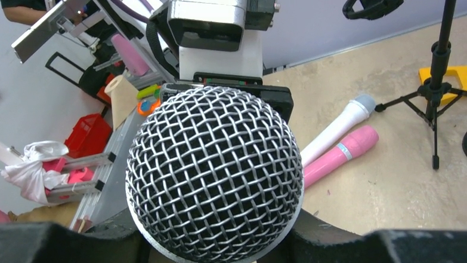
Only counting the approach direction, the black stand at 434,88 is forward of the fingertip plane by 0.257 metres.
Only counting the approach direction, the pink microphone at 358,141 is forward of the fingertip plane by 0.248 metres.
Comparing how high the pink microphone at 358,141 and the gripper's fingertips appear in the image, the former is higher.
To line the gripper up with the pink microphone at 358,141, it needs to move 0.259 metres right.
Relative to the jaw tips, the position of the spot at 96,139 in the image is higher.
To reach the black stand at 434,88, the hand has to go right.
